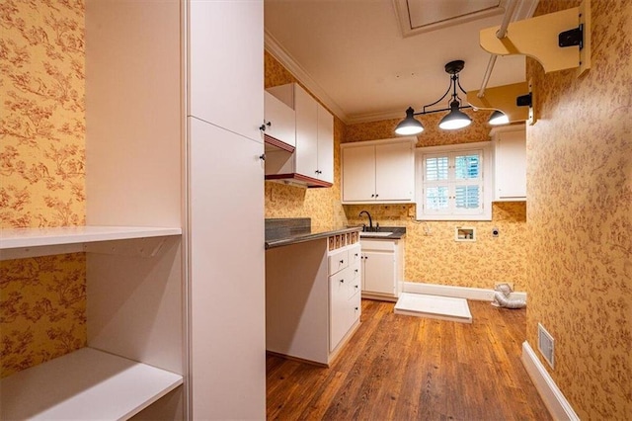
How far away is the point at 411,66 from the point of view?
2.87m

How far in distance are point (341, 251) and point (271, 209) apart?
0.71 m

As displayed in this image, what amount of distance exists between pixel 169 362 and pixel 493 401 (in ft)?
6.11

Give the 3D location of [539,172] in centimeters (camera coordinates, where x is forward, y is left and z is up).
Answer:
(190, -145, 25)

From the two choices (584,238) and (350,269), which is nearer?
(584,238)

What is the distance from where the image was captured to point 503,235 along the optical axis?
371 centimetres

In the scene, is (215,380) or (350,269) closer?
(215,380)

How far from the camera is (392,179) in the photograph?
3.91 m

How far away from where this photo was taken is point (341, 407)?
5.64 feet

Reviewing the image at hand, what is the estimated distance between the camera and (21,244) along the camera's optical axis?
1.83 feet

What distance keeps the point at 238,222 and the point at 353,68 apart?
2.38 metres

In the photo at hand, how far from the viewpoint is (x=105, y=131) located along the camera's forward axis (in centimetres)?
103

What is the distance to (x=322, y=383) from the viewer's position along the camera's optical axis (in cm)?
195

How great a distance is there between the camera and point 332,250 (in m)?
2.27

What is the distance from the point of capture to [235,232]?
113 centimetres

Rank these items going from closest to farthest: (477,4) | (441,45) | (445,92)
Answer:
(477,4), (441,45), (445,92)

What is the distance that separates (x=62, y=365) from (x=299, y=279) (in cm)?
145

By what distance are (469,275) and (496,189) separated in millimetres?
1164

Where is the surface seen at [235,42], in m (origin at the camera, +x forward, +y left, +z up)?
(1.15, 0.32, 0.66)

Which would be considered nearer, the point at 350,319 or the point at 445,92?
the point at 350,319

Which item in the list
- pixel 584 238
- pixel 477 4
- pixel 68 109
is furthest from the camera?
pixel 477 4

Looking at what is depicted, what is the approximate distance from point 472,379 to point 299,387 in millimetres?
1169

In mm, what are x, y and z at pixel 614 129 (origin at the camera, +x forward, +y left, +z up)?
(1099, -1120, 302)
